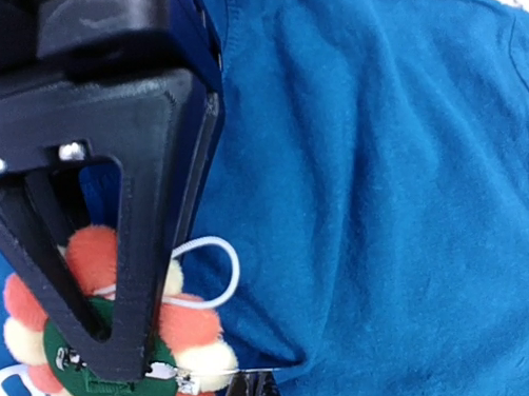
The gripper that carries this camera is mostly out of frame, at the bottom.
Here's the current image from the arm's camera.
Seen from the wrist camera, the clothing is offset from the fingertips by 47 mm right.
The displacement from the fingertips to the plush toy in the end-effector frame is 16 mm left, 17 mm up and 1 mm forward.
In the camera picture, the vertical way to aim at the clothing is up.
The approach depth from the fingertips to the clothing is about 39 mm.
